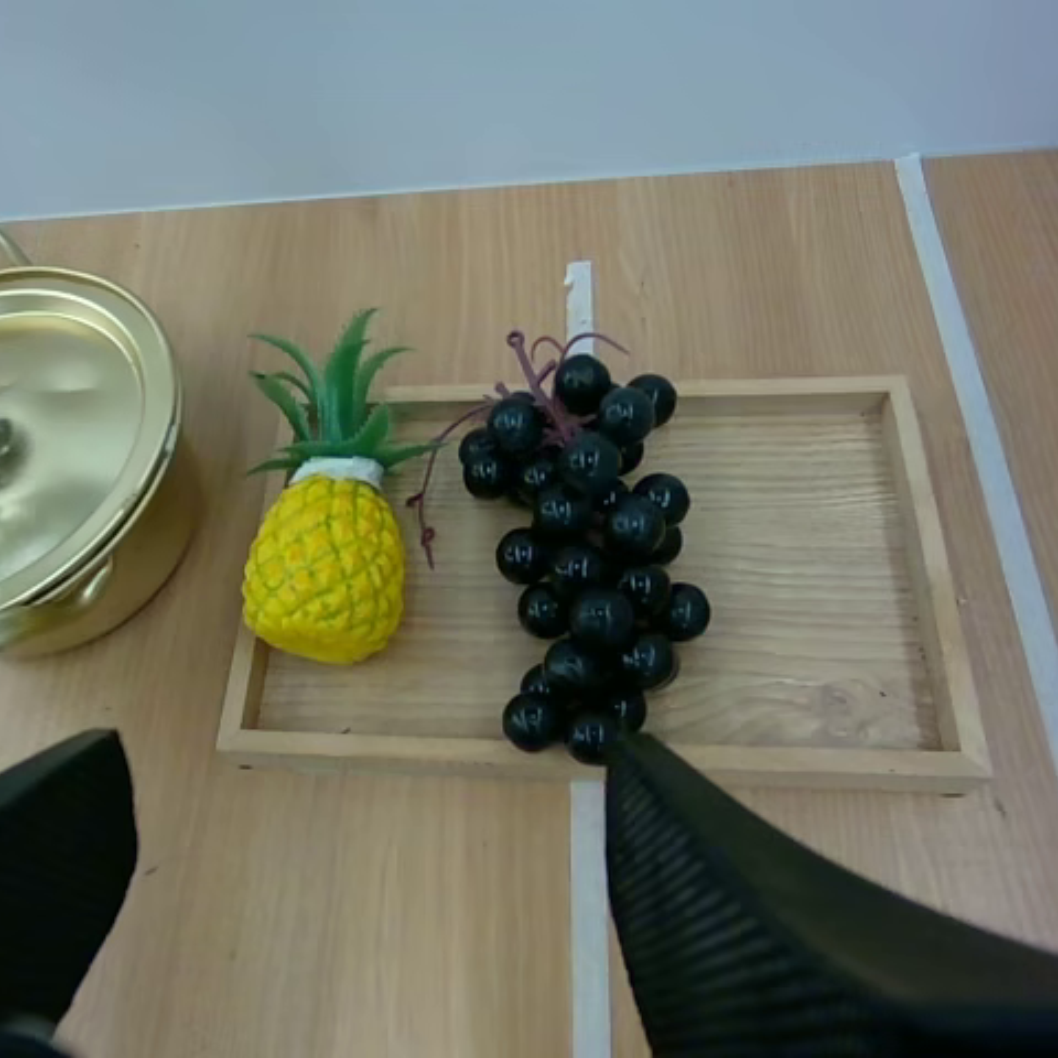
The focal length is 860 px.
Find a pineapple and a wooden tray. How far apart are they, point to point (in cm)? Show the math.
Pineapple: at (322, 578), depth ≈ 28.7 cm
Wooden tray: at (827, 677), depth ≈ 30.7 cm
Difference in the image plane ≈ 18.2 cm
Depth difference = 30.7 - 28.7 = 2.0 cm
Distance = √(difference in the image plane² + depth difference²) = √(18.2² + 2.0²) = 18.3 cm
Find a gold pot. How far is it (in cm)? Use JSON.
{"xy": [5, 508], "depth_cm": 30.9}
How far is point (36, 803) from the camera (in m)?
0.092
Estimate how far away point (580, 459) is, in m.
0.290
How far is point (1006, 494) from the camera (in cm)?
33.8
